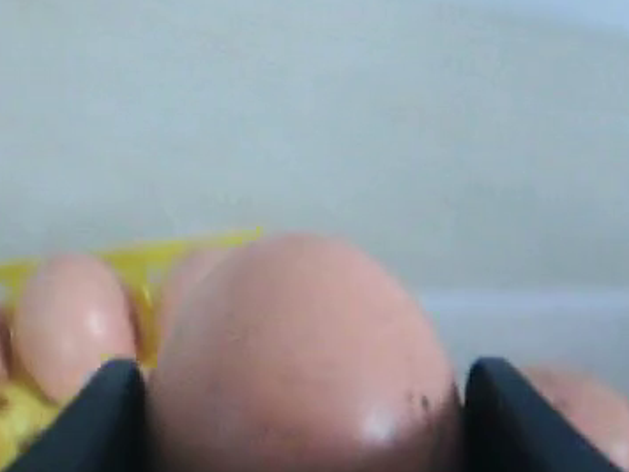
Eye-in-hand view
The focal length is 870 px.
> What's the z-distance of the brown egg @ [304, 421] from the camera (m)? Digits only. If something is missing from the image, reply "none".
0.098
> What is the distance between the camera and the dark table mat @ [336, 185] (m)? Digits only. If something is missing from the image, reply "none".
none
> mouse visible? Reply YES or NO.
NO.
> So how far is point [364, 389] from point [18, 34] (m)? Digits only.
0.492
